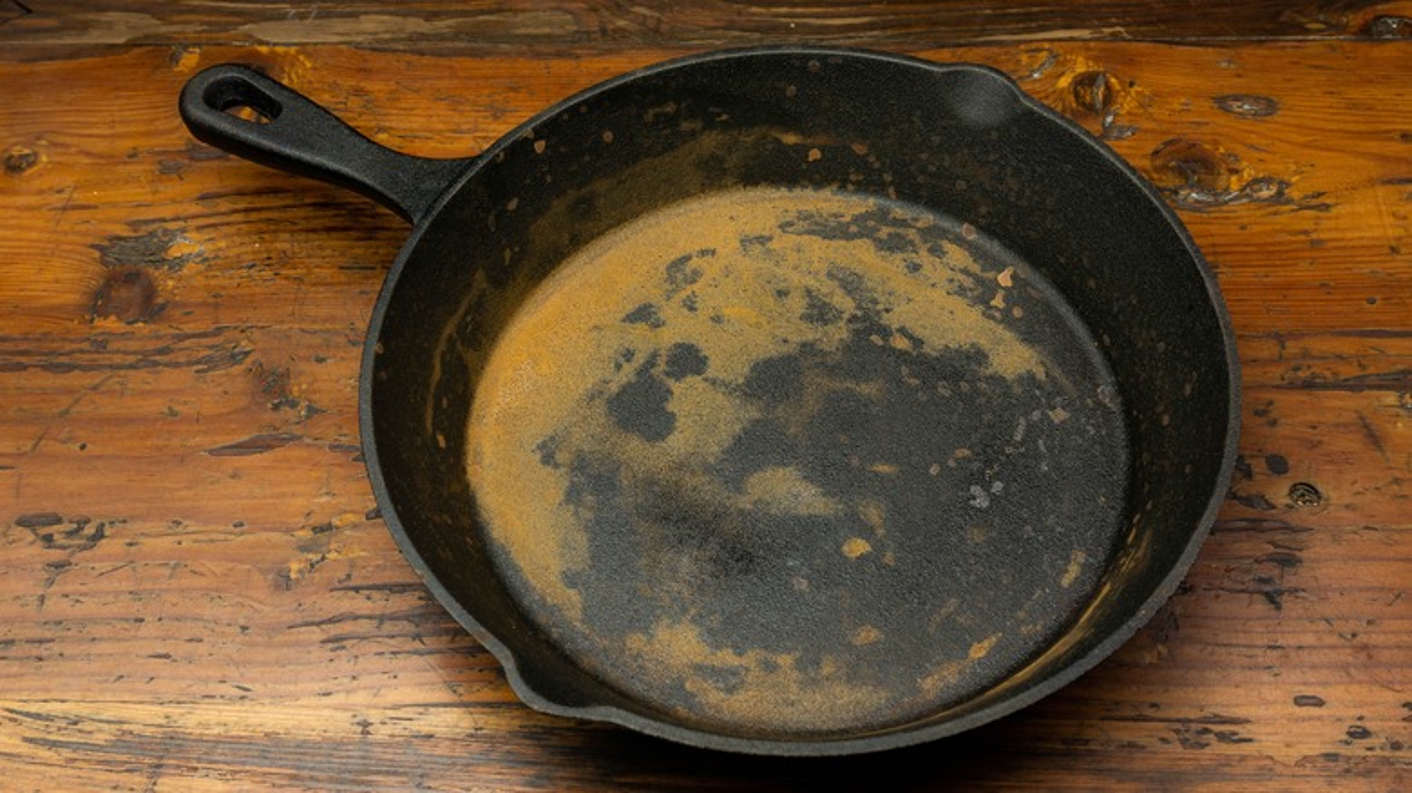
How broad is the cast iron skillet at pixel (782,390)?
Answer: I'd estimate 219 millimeters.
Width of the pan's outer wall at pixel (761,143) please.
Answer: Close to 271 millimeters.
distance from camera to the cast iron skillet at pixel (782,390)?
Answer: Depth: 643 millimeters.
